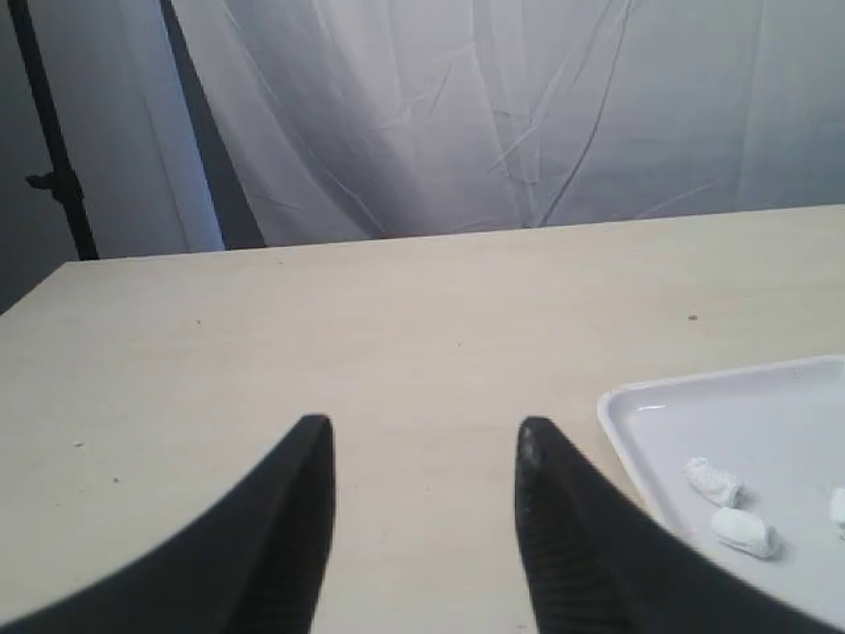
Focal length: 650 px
Input: need to line the fingers up with the tray seen at (x=767, y=423), which way, left or right?
Output: With respect to the fingers, the tray seen at (x=767, y=423) is located on the right.
Input: How far ahead along the tool axis is the tray seen at (x=767, y=423) from the TCP?
Output: Counting only the direction the gripper points, the tray seen at (x=767, y=423) is ahead of the jaw tips by 236 millimeters.
